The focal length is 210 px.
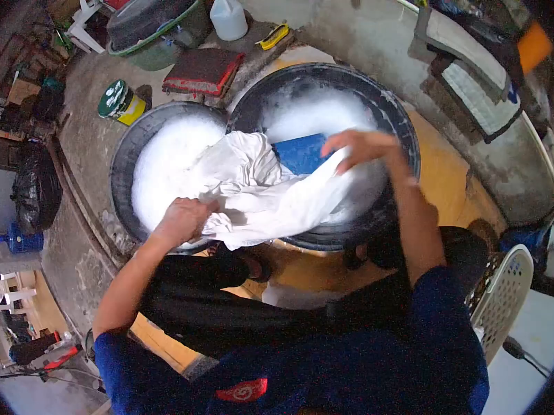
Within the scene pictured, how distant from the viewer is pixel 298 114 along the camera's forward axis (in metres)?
0.646

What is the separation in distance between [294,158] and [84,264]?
122.8 cm

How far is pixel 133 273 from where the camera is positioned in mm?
267

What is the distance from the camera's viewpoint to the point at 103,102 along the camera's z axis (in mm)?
582

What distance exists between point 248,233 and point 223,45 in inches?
34.36

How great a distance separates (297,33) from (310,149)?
2.014 ft

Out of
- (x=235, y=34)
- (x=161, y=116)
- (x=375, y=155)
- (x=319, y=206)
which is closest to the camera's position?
(x=375, y=155)

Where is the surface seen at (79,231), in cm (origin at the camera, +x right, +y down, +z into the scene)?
(-95.9, 12.1, 68.8)

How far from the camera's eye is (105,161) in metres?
0.776

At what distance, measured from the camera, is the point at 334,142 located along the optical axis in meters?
0.395

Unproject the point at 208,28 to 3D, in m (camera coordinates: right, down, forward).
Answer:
(-0.321, -0.870, 0.712)

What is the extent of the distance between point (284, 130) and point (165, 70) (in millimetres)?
663

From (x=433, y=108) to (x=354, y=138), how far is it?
0.629m

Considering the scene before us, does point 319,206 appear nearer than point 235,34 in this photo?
Yes

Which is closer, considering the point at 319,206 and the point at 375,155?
the point at 375,155

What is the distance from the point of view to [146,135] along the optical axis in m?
0.637

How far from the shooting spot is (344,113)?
61.3cm

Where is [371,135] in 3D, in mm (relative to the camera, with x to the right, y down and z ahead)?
(168, -126, 333)

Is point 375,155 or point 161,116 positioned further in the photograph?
point 161,116

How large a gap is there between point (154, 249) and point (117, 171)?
0.499 m

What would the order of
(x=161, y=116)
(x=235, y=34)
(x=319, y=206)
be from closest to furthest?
(x=319, y=206), (x=161, y=116), (x=235, y=34)

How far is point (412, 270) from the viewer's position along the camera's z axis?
32.3 centimetres

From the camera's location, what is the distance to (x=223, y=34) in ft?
2.292
